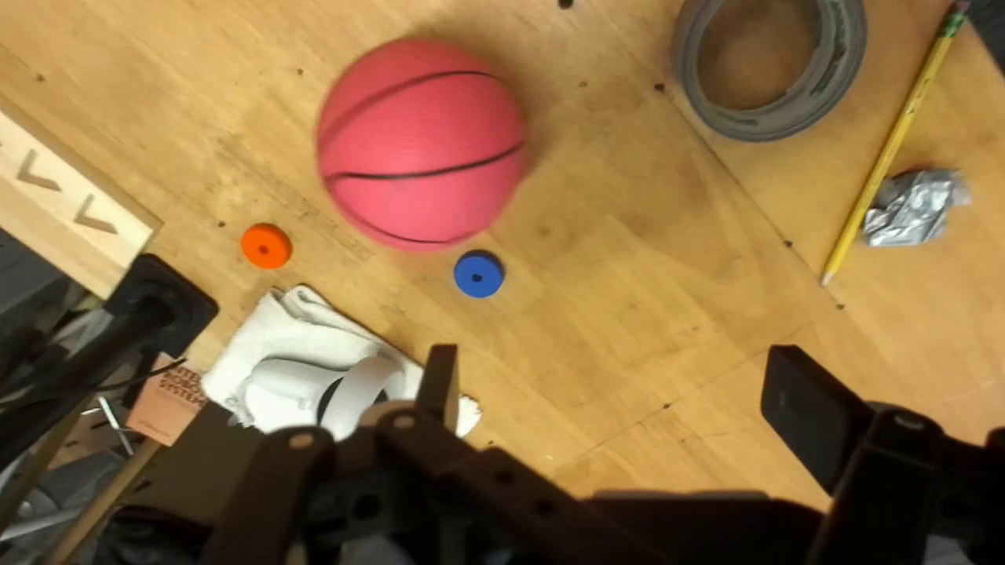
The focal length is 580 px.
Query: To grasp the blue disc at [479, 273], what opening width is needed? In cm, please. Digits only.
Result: 3.8
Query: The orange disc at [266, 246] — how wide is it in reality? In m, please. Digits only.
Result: 0.038
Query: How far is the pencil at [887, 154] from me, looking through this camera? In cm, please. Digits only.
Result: 34.9
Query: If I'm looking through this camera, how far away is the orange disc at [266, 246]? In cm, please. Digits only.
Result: 45.4
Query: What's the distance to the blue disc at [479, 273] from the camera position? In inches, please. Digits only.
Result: 17.0
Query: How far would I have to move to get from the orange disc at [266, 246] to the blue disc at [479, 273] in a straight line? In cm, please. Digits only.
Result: 17.1
